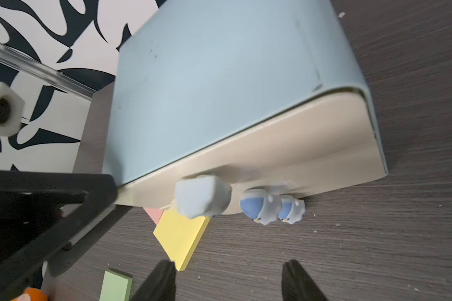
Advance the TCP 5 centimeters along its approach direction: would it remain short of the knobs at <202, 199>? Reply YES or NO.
NO

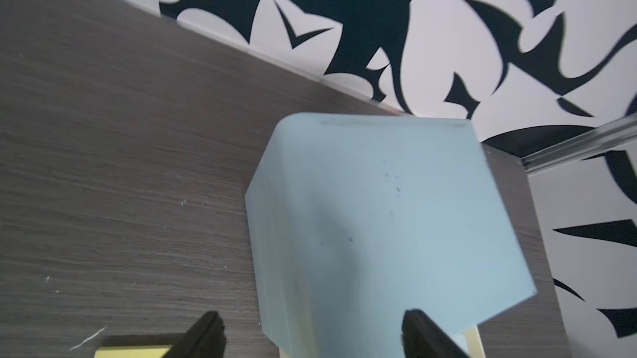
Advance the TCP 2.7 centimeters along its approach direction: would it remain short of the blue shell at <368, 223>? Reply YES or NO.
YES

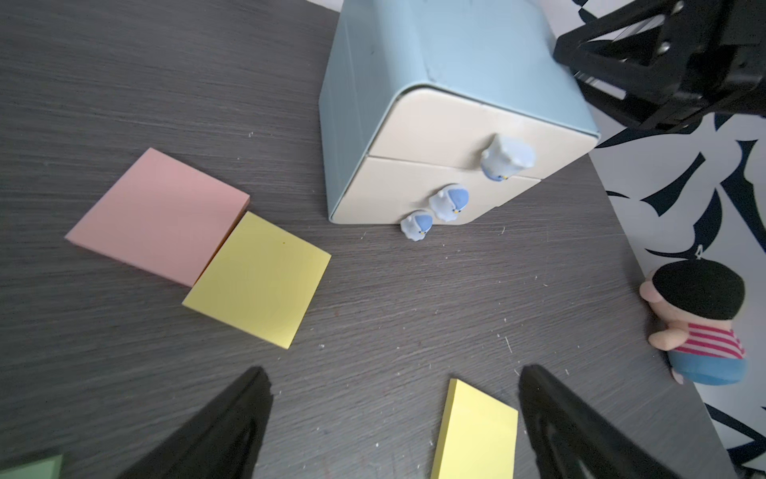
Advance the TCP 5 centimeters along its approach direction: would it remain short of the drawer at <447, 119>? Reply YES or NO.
YES

